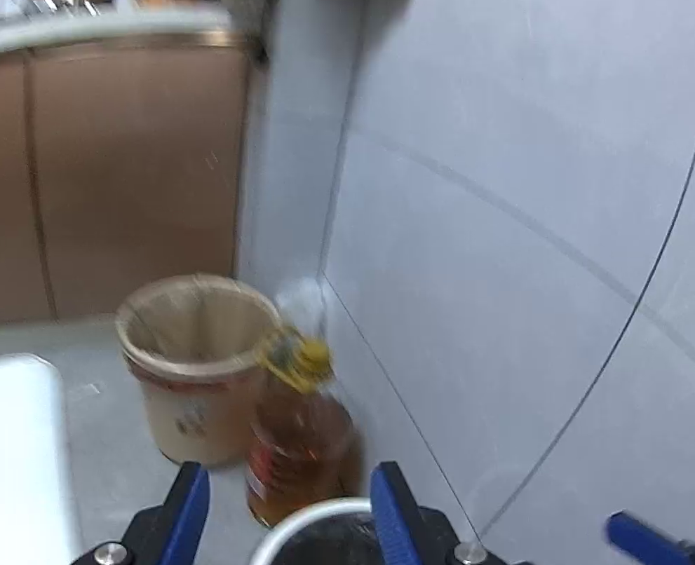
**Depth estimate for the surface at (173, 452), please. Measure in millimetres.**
That's 690 millimeters.

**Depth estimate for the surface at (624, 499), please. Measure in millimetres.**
That's 244 millimeters.

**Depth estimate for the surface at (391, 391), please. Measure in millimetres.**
That's 598 millimeters.

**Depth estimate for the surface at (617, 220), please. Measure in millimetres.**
That's 274 millimeters.

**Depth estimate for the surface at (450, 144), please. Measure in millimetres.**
That's 466 millimeters.

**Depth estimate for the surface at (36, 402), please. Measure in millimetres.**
That's 243 millimeters.

